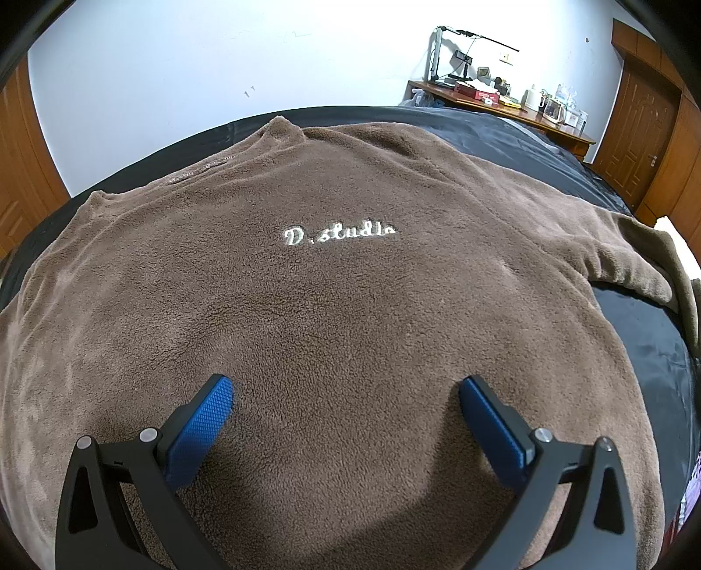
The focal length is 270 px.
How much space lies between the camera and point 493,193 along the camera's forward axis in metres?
0.19

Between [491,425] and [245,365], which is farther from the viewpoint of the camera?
[245,365]

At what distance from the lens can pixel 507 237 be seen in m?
0.16

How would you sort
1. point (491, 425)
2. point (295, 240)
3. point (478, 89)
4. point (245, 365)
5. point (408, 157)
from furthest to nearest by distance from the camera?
point (478, 89), point (408, 157), point (295, 240), point (245, 365), point (491, 425)

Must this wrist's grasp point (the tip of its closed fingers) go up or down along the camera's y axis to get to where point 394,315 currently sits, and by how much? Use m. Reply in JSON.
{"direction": "up", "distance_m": 0.027}

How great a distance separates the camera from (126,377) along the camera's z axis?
10.3cm

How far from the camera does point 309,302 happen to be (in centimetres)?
13.1

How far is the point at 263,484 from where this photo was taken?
83 millimetres

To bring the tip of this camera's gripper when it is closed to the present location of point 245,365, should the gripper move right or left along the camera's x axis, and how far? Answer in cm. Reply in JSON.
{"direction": "left", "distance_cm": 4.4}

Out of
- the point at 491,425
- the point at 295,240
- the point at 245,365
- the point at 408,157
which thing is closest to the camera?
the point at 491,425

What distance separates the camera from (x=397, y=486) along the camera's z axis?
84mm

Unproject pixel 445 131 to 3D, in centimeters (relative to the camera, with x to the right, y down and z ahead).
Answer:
(13.4, -22.0, 28.9)

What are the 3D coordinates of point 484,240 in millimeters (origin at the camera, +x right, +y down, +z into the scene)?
(92, -38, 158)

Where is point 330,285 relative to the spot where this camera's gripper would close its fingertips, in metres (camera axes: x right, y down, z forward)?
(-0.007, -0.041, 0.006)

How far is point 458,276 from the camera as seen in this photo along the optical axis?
0.14m

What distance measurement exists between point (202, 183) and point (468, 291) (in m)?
0.22

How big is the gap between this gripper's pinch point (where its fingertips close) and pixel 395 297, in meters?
0.04

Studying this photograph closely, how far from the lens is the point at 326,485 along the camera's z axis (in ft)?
0.28

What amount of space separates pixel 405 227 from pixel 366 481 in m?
0.14

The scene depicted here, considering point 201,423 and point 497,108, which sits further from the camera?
point 497,108

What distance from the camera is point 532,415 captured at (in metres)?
0.10

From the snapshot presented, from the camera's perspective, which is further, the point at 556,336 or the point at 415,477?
the point at 556,336

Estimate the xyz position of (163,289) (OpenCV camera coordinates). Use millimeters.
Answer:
(-109, -5, 135)

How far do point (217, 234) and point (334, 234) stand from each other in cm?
7.8

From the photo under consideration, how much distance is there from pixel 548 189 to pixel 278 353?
30.7 cm

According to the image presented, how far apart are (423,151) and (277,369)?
22.1 centimetres

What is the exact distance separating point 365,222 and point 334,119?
0.23 m
